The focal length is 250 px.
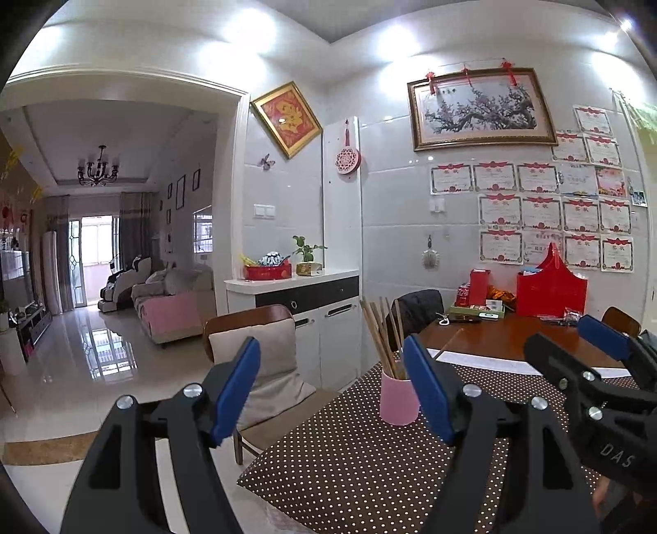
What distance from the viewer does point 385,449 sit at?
0.347 m

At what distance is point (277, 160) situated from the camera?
61.88 inches

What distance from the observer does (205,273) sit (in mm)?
2730

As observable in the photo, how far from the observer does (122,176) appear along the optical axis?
10.567 feet

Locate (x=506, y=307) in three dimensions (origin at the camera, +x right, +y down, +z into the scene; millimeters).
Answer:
(933, 168, 1098)

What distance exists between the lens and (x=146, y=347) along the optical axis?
2.396m

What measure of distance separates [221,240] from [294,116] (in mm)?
1068

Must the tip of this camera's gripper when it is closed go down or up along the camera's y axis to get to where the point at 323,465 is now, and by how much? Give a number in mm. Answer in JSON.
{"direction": "down", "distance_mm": 267}

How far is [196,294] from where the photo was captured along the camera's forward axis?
8.578 feet

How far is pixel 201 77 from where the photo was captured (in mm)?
1013

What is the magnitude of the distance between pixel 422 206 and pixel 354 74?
131.8 centimetres

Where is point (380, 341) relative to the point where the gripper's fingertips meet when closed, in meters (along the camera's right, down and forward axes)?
(0.092, 0.087, 0.319)

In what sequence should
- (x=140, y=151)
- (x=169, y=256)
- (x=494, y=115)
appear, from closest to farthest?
1. (x=494, y=115)
2. (x=140, y=151)
3. (x=169, y=256)

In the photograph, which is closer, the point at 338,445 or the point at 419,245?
the point at 338,445

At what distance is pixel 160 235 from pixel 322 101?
165.30 inches

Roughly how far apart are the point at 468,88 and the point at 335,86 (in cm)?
116.0

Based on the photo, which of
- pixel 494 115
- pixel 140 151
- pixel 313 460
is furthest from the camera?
pixel 140 151

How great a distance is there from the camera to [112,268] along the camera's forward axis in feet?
12.390

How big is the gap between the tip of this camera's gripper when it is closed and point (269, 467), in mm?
349

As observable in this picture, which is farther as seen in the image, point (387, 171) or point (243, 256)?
point (387, 171)

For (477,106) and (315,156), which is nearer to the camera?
(477,106)

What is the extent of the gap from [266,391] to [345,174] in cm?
153.8

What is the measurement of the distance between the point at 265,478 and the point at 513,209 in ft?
5.147

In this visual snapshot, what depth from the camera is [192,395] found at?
0.074m

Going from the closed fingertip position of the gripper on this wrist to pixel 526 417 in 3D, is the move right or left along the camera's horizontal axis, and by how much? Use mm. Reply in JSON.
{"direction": "right", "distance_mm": 68}

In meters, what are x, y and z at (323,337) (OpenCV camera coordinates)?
(-0.041, 0.387, 1.546)

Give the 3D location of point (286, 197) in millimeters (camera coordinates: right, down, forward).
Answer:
(-299, -532, 1667)
